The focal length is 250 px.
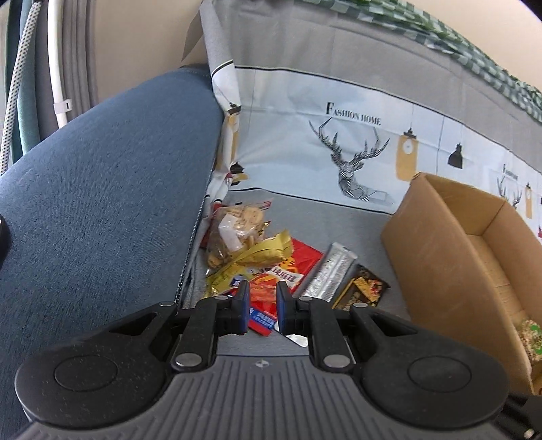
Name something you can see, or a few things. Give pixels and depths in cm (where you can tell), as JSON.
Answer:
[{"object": "gold packet", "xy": [261, 254], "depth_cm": 23.6}, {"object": "open cardboard box", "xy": [440, 271], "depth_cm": 23.7}, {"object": "black-and-gold packet", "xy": [366, 288], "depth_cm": 28.8}, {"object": "green-and-white packet", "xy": [532, 338]}, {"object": "silver sachet", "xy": [330, 274], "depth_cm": 30.4}, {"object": "red packet", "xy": [301, 261], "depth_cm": 31.6}]

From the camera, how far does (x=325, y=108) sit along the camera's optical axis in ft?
1.58

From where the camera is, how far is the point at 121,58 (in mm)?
542

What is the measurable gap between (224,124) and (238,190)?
116mm

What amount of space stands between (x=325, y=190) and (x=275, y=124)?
171 millimetres

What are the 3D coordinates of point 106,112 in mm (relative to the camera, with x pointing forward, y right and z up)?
(208, -165, 120)

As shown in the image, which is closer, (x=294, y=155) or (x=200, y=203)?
(x=200, y=203)

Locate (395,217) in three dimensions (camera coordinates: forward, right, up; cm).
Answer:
(34.8, 20.2, 1.3)

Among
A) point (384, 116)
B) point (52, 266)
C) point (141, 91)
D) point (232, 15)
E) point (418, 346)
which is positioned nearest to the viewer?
point (418, 346)

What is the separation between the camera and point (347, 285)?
11.46 inches

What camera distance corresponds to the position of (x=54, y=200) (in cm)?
11.0

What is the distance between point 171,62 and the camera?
57.0 cm

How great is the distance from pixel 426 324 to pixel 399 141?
427mm

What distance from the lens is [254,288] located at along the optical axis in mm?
277

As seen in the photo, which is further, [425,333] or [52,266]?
[52,266]

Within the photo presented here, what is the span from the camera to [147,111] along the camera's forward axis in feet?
0.78

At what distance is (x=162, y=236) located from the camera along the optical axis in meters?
0.18

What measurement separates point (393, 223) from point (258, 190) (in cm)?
22.9
